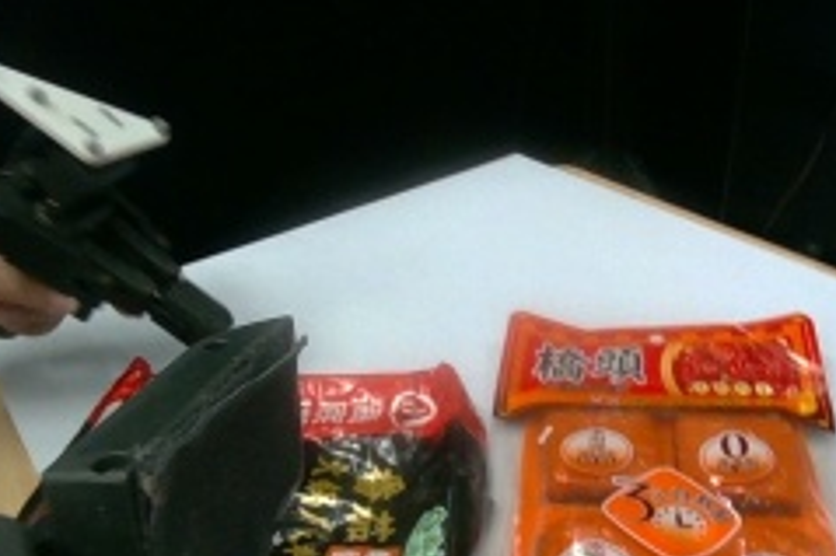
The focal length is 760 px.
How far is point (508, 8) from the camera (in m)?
1.493
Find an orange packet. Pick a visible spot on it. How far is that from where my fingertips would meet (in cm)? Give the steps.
Where the fingertips would meet: pixel (579, 372), depth: about 11.2 cm
Orange packet: pixel (708, 365), depth: about 44.8 cm
Ahead = object depth - fingertip depth = 44.8 - 11.2 = 33.6 cm
Right of the fingertips: about 10.2 cm
Down from the fingertips: about 1.6 cm
Total distance = sqrt(ahead^2 + right^2 + down^2) = sqrt(33.6^2 + 10.2^2 + 1.6^2) = 35.2 cm
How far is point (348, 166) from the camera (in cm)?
139.0
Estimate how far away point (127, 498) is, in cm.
6.1
